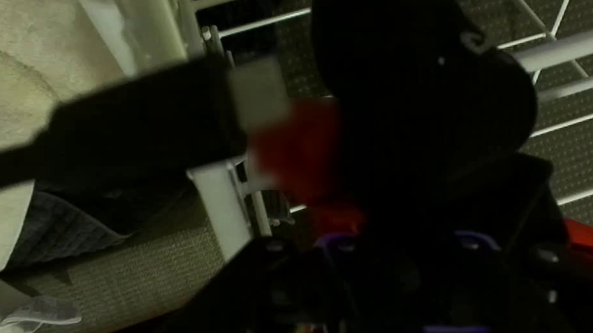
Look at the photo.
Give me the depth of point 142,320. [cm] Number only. 58.3
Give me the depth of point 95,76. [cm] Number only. 44.7
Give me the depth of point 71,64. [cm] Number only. 43.1
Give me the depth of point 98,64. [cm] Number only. 45.4
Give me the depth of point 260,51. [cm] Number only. 113.4
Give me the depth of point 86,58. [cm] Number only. 44.3
